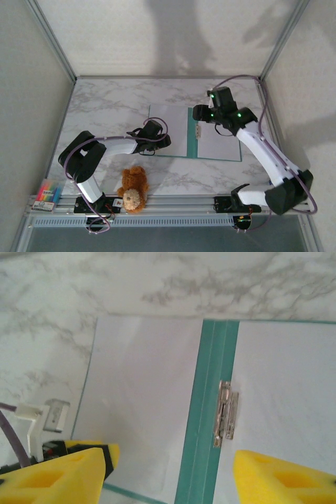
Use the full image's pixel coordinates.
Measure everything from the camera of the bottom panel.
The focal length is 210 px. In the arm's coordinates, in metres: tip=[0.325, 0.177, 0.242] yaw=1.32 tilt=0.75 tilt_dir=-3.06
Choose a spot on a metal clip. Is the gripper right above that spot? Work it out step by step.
Metal clip: pixel (226, 416)
Spot straight below the gripper: (215, 444)
Gap right in the image: about 0.019 m
Gap up in the image: about 0.040 m
Image right, in the arm's axes = (cos(yaw), sin(yaw)) = (cos(1.32), sin(1.32)) = (0.248, 0.969)
Image up, in the arm's axes = (-sin(yaw), cos(yaw)) = (-0.969, 0.248)
Move = gap right * image right + gap up * image up = 0.019 * (0.248, 0.969) + 0.040 * (-0.969, 0.248) = (-0.034, 0.028) m
New position = tip + move = (0.325, 0.177) + (-0.034, 0.028) = (0.291, 0.205) m
Distance to move = sqrt((-0.034)^2 + 0.028^2) = 0.044 m
Lined up (within 0.02 m)? 0.044 >= 0.02, so no
